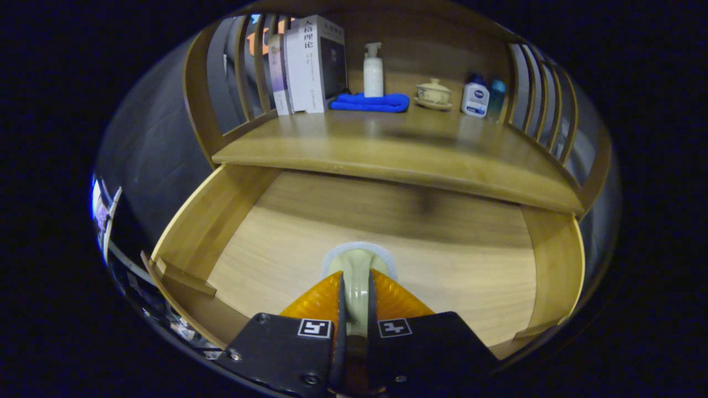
Relative to the camera, the countertop near (386, 149) sits at a depth of 159 millimeters.
For the white pump bottle near (373, 72) versus the drawer near (222, 220), the deeper object is the white pump bottle.
Of the lid near (435, 85) and the spot at pixel (397, 146), the more distant from the viewpoint is the lid near (435, 85).
In this photo, of the folded blue cloth near (369, 102) and the spot at pixel (300, 290), the one closer to the camera is the spot at pixel (300, 290).
The real-world distance between the lid near (435, 85) and the folded blue cloth near (369, 102) is approximately 160 millimeters.
The estimated distance from the countertop near (386, 149) to the drawer near (222, 220) is 252 millimeters.
Seen from the camera, the spot at pixel (318, 207) lies at a depth of 270 millimeters.
